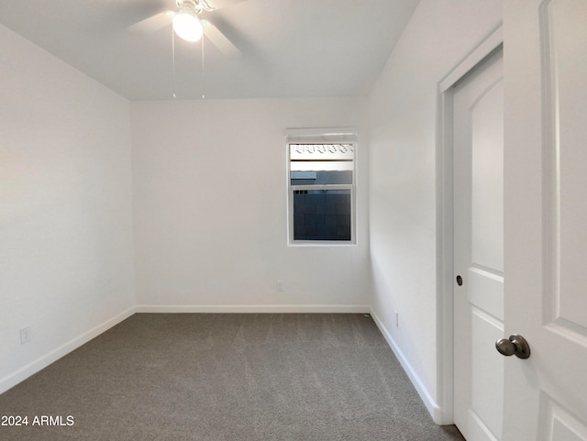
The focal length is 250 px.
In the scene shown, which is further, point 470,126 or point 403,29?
point 403,29

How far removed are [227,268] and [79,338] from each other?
5.08ft

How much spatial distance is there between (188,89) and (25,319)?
103 inches

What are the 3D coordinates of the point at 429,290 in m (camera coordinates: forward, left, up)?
(1.61, -0.86, -0.44)

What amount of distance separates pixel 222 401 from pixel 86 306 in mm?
1871

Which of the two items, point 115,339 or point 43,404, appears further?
point 115,339

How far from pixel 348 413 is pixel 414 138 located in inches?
74.4

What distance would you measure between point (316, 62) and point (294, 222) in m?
1.80

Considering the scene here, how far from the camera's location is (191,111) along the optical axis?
10.4 ft

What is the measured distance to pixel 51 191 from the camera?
224 cm

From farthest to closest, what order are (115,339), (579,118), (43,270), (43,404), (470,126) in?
(115,339) → (43,270) → (43,404) → (470,126) → (579,118)

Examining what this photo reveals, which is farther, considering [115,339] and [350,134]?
[350,134]

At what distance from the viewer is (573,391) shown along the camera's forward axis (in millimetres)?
582

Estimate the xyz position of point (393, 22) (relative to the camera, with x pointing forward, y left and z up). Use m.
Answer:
(1.86, -0.74, 1.45)

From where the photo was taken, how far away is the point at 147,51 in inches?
87.0

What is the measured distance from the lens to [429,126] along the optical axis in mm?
1578

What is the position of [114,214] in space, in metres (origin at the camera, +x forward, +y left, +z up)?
(2.95, 2.09, 0.07)

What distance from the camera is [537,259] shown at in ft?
2.19

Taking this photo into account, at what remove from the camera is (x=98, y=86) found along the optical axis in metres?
2.74

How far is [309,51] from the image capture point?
220 cm

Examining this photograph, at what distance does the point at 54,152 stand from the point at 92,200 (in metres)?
0.56

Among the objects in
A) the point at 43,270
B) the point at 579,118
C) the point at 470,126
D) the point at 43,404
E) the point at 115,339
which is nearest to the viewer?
the point at 579,118

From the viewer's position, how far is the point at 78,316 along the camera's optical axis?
2.48m
